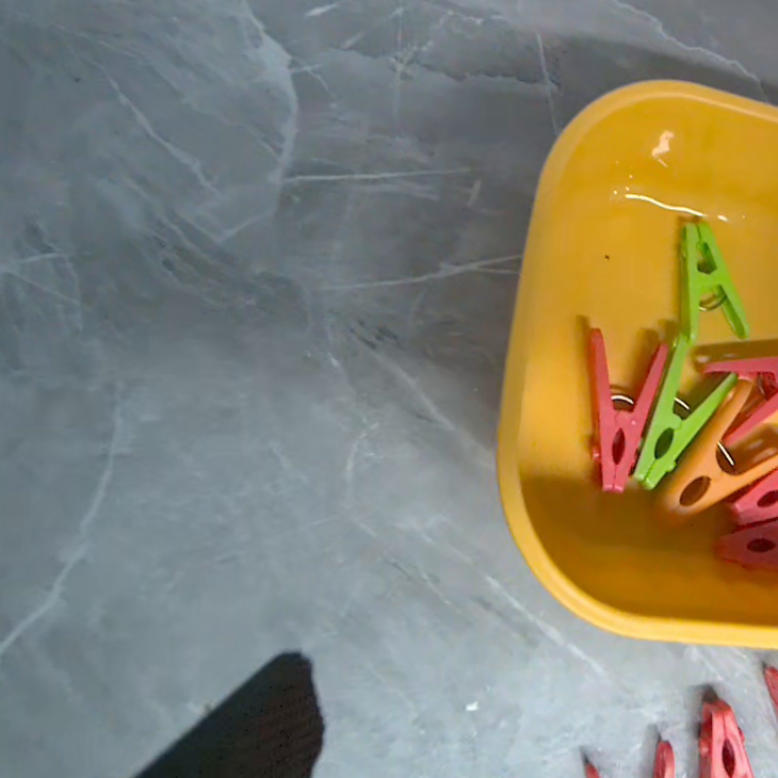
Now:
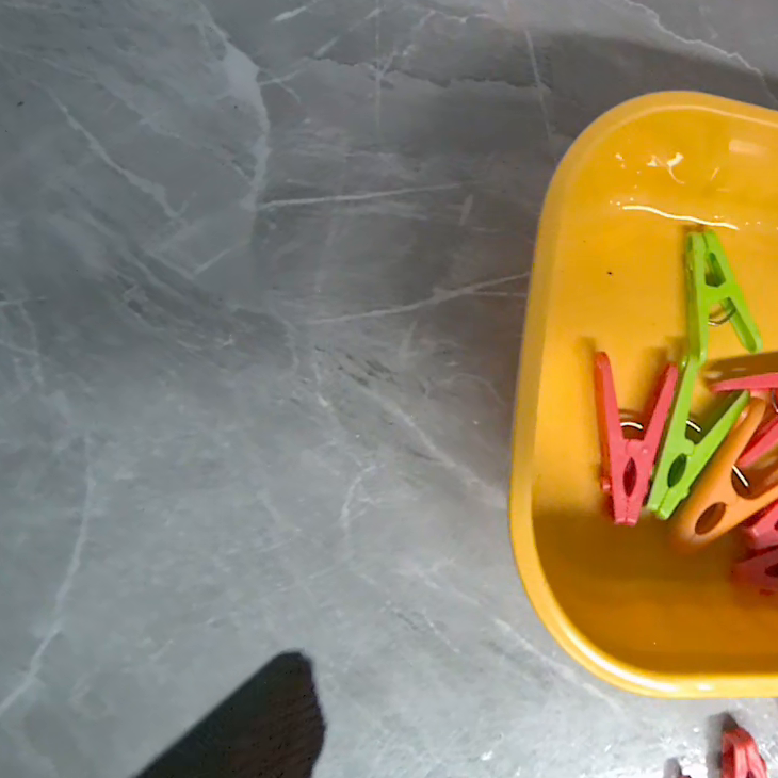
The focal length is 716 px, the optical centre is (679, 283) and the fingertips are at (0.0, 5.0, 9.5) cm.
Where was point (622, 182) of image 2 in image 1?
[617, 170]
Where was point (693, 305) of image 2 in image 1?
[685, 291]
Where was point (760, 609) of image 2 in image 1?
[740, 581]
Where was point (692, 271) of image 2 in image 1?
[685, 259]
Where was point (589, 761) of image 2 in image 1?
[572, 720]
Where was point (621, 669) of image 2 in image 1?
[596, 605]
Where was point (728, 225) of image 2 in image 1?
[722, 217]
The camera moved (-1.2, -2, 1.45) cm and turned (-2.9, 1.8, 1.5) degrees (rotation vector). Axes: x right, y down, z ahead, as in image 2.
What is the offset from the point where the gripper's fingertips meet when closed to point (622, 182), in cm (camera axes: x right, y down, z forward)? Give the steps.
In image 1: (617, 170)
Lens distortion: small
With the camera's turn undone = (617, 170) rotated by (2.9, -1.8, -1.5) degrees = (590, 134)
Shift in y = 134 - 182 = -48 px
Pixels from centre = 134 - 283 = -149 px
Depth = (focal length × move down - pixels from centre × move ahead) / shift = (716 × (-2) - (-149) × 1.45) / (-48) = (-1432 - (-216.05)) / (-48) = -1215.95 / (-48) = 25.3 cm
Right of the camera ≈ -2.0 cm
Down from the camera ≈ -3.3 cm
Offset = (right, down, depth) - fingertips = (-2.0, -3.3, 25.3) - (0.0, 5.0, 9.5) = (-2.0, -8.3, 15.8) cm
Between the fingers? no
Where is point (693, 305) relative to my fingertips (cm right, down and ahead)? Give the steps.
In image 1: (685, 291)
Lens distortion: small
With the camera's turn undone = (685, 291) rotated by (2.9, -1.8, -1.5) degrees = (662, 255)
Shift in y = 255 - 305 = -50 px
Pixels from centre = 255 - 283 = -28 px
Depth = (focal length × move down - pixels from centre × move ahead) / shift = (716 × (-2) - (-28) × 1.45) / (-50) = (-1432 - (-40.6)) / (-50) = -1391.4 / (-50) = 27.8 cm
Right of the camera = (x - centre x) × depth / focal length = (693 - 679) × 27.8 / 716 = 0.5 cm
Down from the camera = (y - centre y) × depth / focal length = (305 - 283) × 27.8 / 716 = 0.9 cm
Offset = (right, down, depth) - fingertips = (0.5, 0.9, 27.8) - (0.0, 5.0, 9.5) = (0.5, -4.1, 18.3) cm
Between the fingers? no
